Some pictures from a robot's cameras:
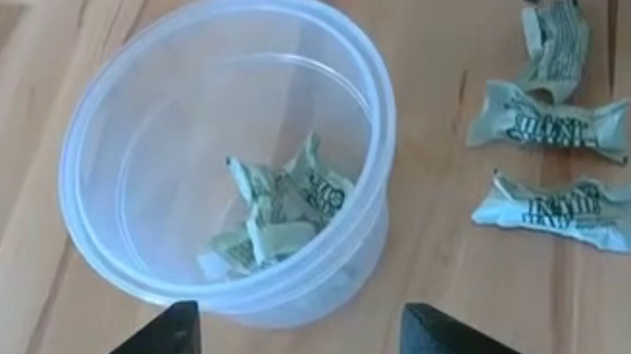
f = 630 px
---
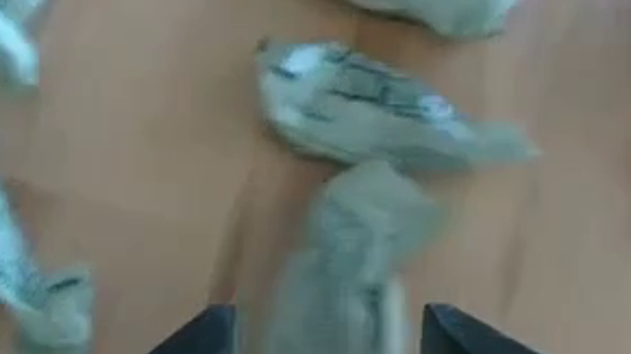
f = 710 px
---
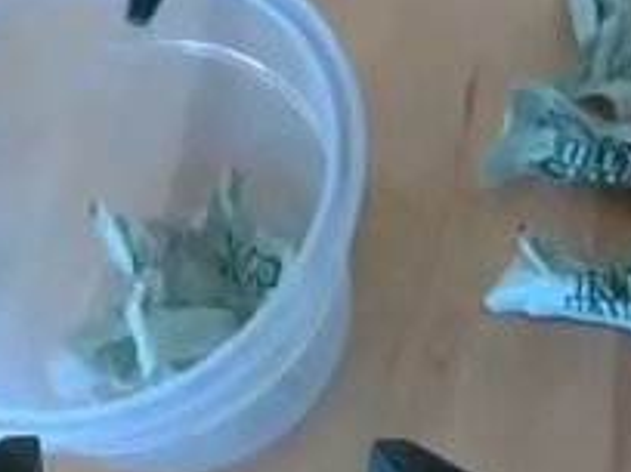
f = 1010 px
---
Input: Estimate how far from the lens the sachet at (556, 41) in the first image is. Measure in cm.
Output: 26
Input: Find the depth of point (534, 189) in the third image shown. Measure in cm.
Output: 26
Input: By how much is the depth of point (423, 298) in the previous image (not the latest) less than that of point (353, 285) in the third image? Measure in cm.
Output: 12
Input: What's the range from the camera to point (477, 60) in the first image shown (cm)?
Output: 28
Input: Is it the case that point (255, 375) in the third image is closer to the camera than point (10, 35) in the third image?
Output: yes
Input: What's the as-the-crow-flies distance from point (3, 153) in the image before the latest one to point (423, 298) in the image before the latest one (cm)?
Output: 8
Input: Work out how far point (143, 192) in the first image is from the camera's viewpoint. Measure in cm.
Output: 22
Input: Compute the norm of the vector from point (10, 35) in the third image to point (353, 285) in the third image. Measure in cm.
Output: 10
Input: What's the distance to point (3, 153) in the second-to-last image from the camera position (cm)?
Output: 13
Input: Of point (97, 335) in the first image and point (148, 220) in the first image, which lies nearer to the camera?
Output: point (148, 220) in the first image
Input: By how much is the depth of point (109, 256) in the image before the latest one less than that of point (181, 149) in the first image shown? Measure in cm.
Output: 11
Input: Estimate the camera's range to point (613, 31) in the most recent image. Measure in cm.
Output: 27
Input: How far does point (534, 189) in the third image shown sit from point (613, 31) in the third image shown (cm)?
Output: 4
